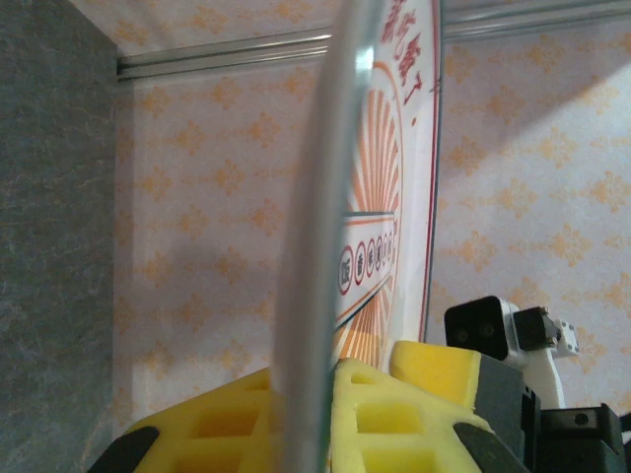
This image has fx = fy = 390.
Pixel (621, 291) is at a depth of 521 mm.
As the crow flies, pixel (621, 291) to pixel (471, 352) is 499 mm.
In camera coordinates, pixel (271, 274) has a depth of 595 mm.
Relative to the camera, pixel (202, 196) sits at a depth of 624 mm.
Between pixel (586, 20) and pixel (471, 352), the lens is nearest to pixel (471, 352).
